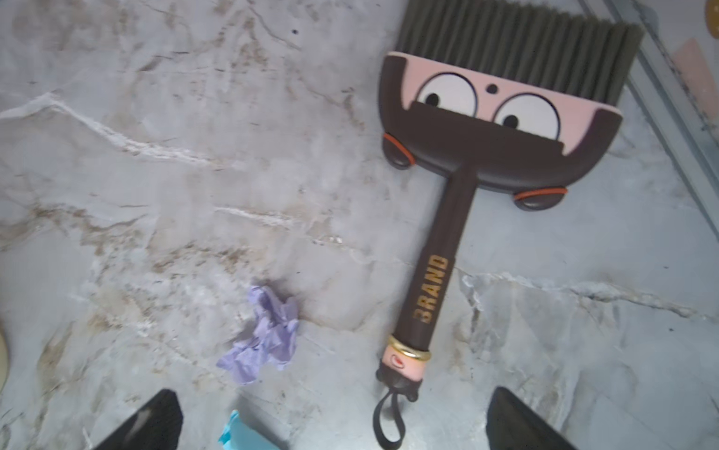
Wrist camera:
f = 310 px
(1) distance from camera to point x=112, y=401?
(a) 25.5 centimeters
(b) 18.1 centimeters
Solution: (a)
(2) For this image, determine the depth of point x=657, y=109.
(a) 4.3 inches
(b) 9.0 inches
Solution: (b)
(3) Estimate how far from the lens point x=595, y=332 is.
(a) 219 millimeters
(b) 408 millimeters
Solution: (a)
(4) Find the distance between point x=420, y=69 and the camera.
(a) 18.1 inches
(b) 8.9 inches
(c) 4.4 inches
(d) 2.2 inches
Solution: (b)
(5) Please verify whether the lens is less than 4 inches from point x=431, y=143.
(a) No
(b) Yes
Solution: (a)
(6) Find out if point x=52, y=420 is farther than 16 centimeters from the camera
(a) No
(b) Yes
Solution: (b)
